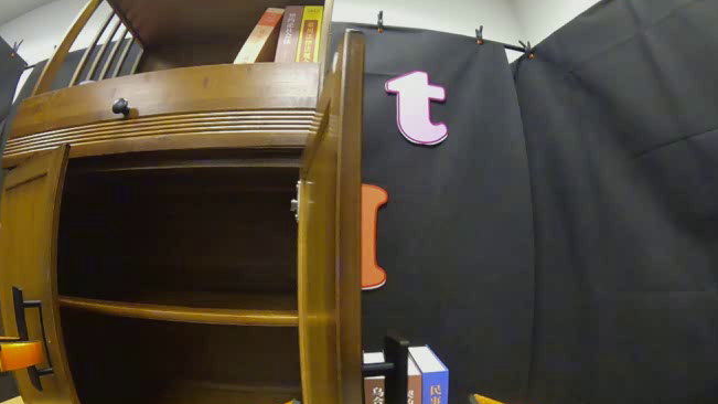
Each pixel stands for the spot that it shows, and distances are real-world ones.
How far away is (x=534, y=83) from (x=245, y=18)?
98.8 centimetres

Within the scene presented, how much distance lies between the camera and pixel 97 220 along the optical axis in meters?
0.715

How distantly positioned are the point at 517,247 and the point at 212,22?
3.859 feet

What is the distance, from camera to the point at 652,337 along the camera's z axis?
52.5cm

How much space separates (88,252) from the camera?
0.672 metres

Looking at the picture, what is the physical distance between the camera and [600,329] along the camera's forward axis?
2.244 feet

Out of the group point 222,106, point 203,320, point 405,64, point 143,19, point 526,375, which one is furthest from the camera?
point 405,64

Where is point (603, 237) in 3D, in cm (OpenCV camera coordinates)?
(62.9, 8.8, 74.9)

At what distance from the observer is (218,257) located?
0.752m

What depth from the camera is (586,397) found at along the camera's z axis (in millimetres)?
639

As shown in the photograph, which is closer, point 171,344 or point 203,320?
point 203,320

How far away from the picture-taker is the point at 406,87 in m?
1.113

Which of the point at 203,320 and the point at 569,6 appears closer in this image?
the point at 203,320

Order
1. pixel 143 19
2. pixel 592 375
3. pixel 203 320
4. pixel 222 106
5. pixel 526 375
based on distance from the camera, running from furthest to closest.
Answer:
pixel 526 375, pixel 143 19, pixel 592 375, pixel 222 106, pixel 203 320

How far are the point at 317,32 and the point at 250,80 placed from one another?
311 mm

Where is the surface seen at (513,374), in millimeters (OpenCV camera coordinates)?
(466, 579, 871)

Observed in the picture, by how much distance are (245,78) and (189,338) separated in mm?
670

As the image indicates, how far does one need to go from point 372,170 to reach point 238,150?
2.046ft

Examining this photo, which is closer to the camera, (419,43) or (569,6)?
(419,43)

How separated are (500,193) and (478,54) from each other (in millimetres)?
650

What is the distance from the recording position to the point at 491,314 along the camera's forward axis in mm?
929

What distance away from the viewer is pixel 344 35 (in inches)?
6.96

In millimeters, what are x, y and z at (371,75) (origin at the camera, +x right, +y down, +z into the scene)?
(38, -488, 1133)
